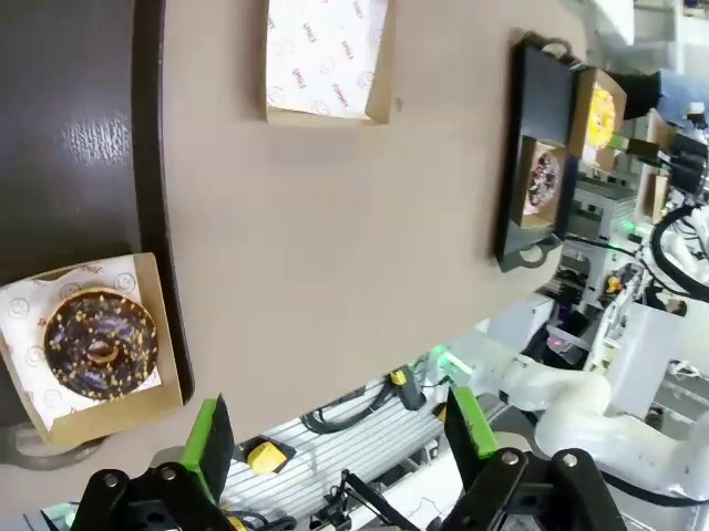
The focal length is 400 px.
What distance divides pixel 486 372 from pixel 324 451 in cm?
39.2

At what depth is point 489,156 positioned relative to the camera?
546mm

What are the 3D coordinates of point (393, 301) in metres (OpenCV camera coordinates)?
(0.059, 0.035, 0.506)

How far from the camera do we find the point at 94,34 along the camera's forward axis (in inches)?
7.87

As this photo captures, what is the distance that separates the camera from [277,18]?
280 millimetres

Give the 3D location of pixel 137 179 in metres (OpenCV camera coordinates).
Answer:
(-0.149, -0.067, 0.254)

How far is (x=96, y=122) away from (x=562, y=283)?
7.777ft

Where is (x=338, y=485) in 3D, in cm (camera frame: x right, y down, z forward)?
(-2.1, 48.8, 83.9)

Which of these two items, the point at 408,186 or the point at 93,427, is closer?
the point at 93,427

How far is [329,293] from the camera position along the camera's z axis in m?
0.428

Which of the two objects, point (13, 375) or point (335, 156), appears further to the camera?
point (335, 156)

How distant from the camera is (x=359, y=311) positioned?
1.542 ft

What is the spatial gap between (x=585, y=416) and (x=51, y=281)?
2.831 feet

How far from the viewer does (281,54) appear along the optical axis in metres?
0.297

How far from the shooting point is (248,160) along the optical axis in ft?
1.043

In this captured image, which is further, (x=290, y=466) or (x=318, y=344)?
(x=290, y=466)

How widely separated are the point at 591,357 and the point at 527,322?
22.18 inches

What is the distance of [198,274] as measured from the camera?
323mm

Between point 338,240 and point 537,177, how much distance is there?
367 mm

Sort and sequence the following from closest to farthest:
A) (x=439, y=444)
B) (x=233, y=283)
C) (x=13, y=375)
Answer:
(x=13, y=375)
(x=233, y=283)
(x=439, y=444)

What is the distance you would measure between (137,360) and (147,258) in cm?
7.5

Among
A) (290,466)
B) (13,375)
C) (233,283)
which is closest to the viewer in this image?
(13,375)

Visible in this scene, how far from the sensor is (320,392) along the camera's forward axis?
0.473 metres
